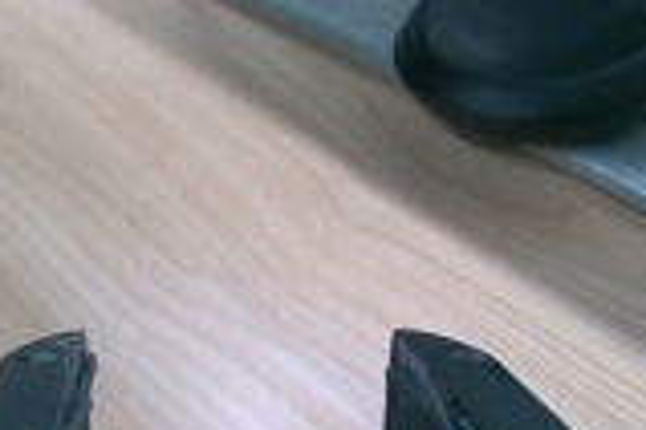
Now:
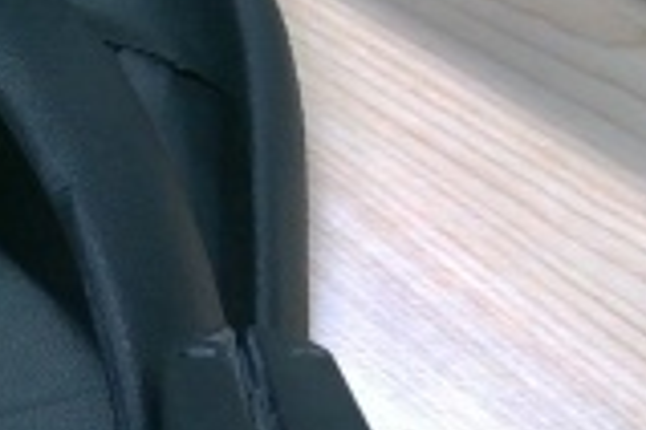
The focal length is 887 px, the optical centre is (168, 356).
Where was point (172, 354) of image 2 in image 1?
moved
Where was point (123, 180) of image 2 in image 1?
out of view
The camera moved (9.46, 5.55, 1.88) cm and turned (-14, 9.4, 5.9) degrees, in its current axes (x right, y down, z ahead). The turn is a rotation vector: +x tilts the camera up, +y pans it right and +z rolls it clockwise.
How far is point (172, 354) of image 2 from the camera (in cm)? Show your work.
In image 1: it moved, so can't triangulate
Depth ≈ 9.8 cm
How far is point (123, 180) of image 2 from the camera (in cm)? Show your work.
In image 1: out of view, so can't triangulate
Depth ≈ 10.4 cm
